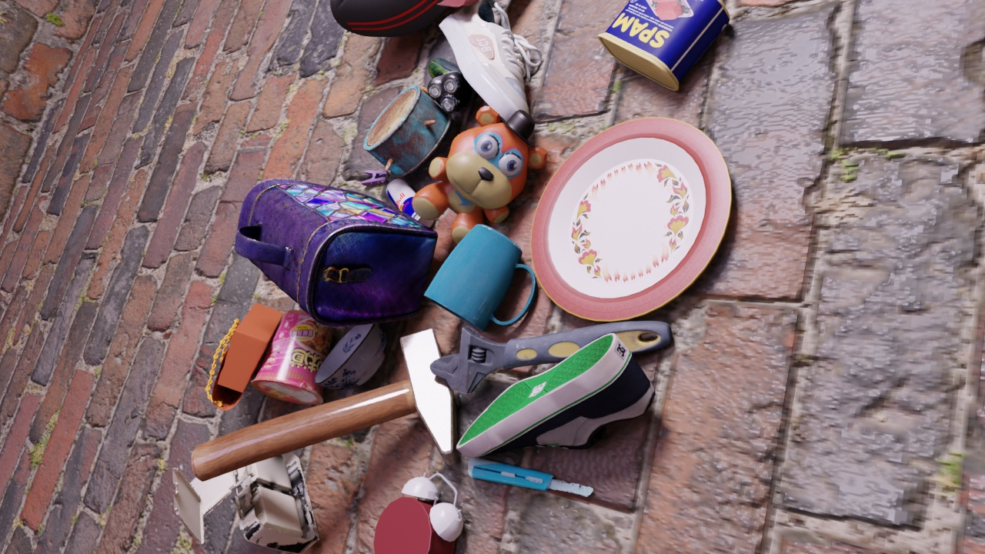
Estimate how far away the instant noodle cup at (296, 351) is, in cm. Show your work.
Edges: (310, 316), (271, 397)
Real span parallel to the image plane ≈ 12.3 cm
Span in the image = √((310 − 271)² + (397 − 316)²) = 90 px
Focal length ≈ 710 px
Distance = focal length × real span ÷ span in the image = 710 × 12.3 ÷ 90 = 97.0 cm
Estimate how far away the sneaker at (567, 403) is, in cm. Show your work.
Edges: (463, 456), (637, 361)
Real span parallel to the image plane ≈ 19.4 cm
Span in the image = √((637 − 463)² + (456 − 361)²) = 198 px
Distance = focal length × real span ÷ span in the image = 710 × 19.4 ÷ 198 = 69.6 cm
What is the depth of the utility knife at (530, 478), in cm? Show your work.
Edges: (467, 466), (593, 491)
Real span parallel to the image plane ≈ 13.0 cm
Span in the image = √((593 − 467)² + (491 − 466)²) = 128 px
Distance = focal length × real span ÷ span in the image = 710 × 13.0 ÷ 128 = 72.1 cm
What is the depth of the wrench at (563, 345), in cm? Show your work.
Edges: (434, 374), (666, 322)
Real span parallel to the image plane ≈ 24.5 cm
Span in the image = √((666 − 434)² + (374 − 322)²) = 238 px
Distance = focal length × real span ÷ span in the image = 710 × 24.5 ÷ 238 = 73.1 cm
